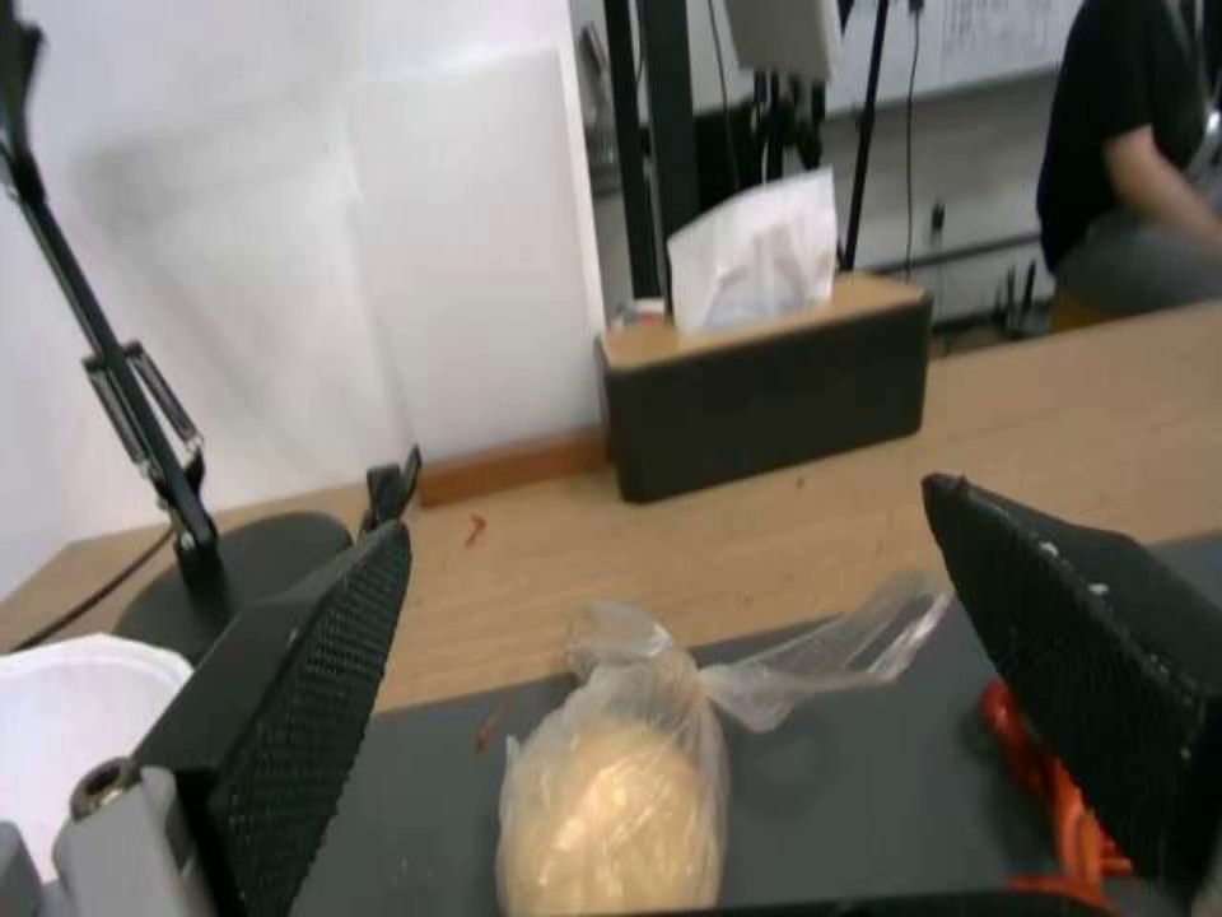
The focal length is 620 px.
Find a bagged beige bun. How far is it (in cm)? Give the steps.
Location: (612, 832)
Opposite edges: (507, 821), (714, 813)
Apparent span = √((714 - 507)² + (821 - 813)²) = 207 px
Actual span ≈ 6.8 cm
Depth = focal length · actual span / apparent span = 620 · 6.8 / 207 = 20.4 cm
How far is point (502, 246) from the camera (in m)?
0.44
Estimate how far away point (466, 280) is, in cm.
44.5
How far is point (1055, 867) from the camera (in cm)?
21.0
